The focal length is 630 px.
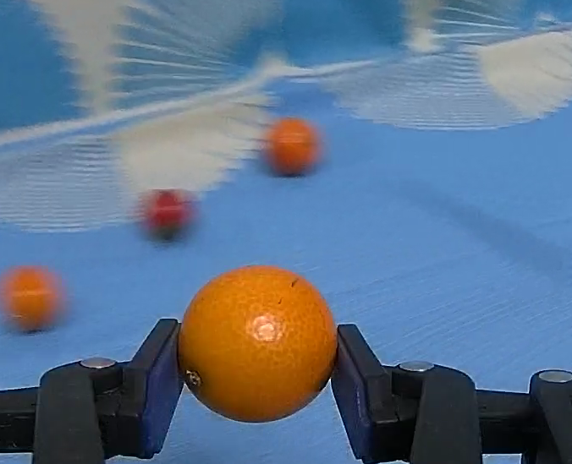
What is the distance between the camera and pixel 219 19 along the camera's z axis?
1.662 feet

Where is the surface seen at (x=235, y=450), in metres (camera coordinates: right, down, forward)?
(-0.022, 0.098, 0.273)

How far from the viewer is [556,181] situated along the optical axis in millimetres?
395

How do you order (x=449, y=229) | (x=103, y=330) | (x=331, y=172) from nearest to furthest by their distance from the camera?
(x=103, y=330), (x=449, y=229), (x=331, y=172)

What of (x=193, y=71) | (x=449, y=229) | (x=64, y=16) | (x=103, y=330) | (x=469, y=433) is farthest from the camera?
(x=193, y=71)

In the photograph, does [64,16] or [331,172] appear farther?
[64,16]

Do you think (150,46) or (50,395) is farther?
(150,46)

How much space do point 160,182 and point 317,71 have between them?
0.614ft

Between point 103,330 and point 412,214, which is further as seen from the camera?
point 412,214

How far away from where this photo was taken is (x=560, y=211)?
0.372 m

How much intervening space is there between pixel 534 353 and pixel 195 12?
375 mm

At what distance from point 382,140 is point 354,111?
45 mm

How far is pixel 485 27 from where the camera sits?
1.885ft

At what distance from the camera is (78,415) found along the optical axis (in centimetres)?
8.1

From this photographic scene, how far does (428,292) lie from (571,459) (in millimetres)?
270

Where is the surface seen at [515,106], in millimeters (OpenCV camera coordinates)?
(182, -96, 471)

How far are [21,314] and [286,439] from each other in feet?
0.535

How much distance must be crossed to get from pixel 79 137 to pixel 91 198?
8.6 centimetres

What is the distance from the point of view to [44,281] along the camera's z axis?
0.335m

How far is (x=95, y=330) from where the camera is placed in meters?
0.337

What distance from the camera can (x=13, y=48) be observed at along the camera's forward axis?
46.6cm

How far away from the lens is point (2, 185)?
1.482 feet

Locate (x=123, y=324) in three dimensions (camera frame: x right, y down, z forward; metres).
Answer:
(-0.089, 0.052, 0.340)
